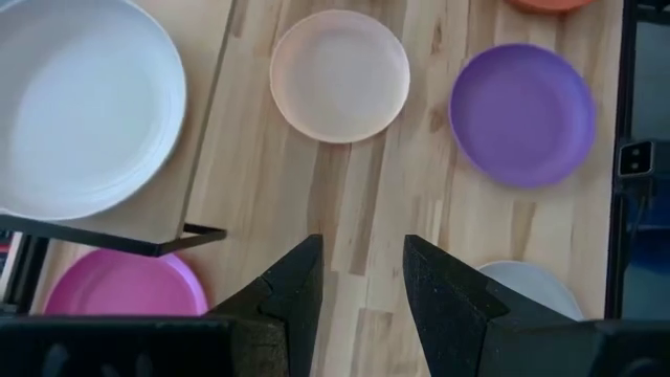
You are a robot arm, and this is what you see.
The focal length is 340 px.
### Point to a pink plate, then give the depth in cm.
(x=120, y=284), 42.2 cm

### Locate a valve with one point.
I can't tell, because I don't see any valve.

